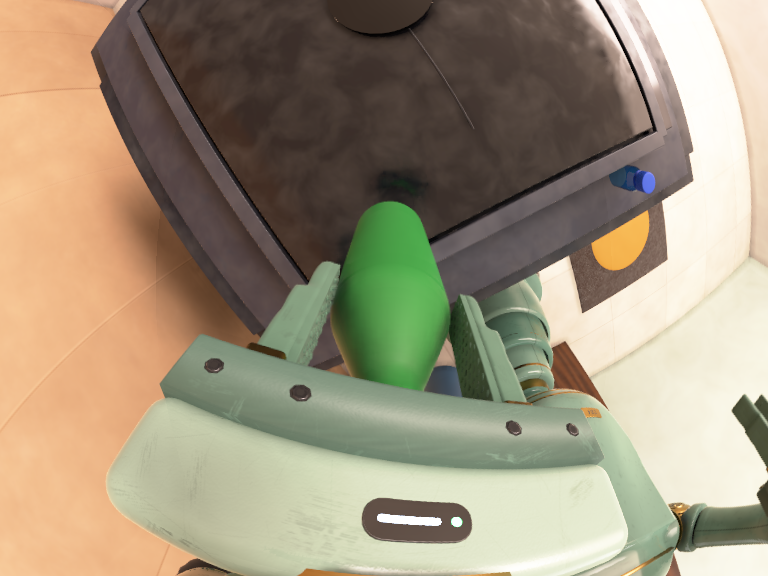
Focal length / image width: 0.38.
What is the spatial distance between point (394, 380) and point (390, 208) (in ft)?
0.54

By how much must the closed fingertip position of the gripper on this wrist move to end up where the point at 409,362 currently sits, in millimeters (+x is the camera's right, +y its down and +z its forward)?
(3, 24, -45)

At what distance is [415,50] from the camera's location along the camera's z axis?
241 millimetres

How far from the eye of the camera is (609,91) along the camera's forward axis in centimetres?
22.8

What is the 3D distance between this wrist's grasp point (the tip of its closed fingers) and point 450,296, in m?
0.27

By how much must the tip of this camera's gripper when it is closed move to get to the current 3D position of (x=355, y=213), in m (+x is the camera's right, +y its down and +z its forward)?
(-0.040, -0.091, 0.180)

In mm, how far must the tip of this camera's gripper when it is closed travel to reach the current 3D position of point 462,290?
268

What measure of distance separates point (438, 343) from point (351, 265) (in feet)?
0.21

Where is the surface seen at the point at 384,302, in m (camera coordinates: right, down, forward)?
(0.000, 0.006, 0.123)

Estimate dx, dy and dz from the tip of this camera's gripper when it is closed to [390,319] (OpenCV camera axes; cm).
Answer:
(-0.4, 0.9, -3.5)

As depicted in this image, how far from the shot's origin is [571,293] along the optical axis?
4.350 feet

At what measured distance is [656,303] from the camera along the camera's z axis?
4.292ft

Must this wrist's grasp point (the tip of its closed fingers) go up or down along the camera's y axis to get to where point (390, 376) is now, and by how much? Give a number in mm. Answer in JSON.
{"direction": "down", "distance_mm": 28}

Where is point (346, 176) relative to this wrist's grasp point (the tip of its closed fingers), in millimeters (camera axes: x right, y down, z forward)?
(-49, -131, 161)

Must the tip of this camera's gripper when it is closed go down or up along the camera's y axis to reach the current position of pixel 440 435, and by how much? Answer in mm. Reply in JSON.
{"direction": "down", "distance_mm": 27}

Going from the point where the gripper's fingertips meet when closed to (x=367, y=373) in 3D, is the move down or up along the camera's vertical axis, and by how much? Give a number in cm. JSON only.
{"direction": "down", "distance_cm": 2.8}

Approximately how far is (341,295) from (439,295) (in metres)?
0.05

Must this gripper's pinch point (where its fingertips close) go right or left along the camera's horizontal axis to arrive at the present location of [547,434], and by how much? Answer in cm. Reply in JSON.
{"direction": "right", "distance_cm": 3.5}

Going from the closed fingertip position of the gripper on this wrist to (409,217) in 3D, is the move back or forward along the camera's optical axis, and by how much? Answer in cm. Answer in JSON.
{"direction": "forward", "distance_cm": 7.0}

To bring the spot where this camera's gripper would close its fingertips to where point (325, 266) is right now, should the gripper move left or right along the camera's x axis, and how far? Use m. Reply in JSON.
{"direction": "left", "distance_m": 0.035}
